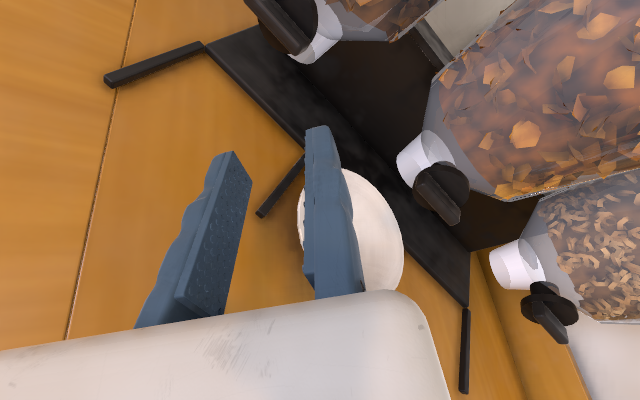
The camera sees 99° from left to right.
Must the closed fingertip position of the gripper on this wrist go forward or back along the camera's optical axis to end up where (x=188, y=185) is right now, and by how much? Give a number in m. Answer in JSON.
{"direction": "forward", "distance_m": 0.115}

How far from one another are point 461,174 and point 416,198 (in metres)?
0.042

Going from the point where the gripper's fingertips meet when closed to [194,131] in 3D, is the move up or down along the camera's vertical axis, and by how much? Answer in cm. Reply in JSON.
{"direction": "up", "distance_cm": 4.3}

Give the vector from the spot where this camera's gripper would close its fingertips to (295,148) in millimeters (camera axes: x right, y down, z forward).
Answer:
(-27, -41, 217)

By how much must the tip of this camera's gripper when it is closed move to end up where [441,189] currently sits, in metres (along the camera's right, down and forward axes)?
(0.102, 0.017, 0.087)

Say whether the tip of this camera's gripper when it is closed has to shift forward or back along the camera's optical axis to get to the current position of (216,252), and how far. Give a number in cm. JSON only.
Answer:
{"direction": "back", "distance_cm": 3.5}

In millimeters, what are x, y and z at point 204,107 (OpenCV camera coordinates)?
(-123, -99, 292)

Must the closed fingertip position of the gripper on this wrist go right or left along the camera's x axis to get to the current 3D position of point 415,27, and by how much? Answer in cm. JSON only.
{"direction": "right", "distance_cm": 10.1}

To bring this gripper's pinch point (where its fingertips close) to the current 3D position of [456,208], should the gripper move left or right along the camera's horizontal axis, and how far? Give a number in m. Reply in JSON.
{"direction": "right", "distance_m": 0.116}

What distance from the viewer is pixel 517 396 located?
0.435 m

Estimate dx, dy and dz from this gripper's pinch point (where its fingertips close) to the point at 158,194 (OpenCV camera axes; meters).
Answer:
(-0.132, 0.021, 0.097)

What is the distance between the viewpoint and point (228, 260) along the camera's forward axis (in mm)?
108

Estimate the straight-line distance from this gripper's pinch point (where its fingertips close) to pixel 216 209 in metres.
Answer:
0.054

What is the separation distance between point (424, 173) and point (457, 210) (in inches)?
1.65

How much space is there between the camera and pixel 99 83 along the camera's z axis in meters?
0.237

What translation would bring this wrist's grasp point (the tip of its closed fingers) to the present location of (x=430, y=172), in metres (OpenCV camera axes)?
(0.093, 0.003, 0.086)

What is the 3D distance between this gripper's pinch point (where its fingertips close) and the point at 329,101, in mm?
305

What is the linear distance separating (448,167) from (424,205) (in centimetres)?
4.1

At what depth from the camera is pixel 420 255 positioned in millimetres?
405

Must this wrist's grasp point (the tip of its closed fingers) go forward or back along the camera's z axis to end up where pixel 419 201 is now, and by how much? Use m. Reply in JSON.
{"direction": "forward", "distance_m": 0.108}
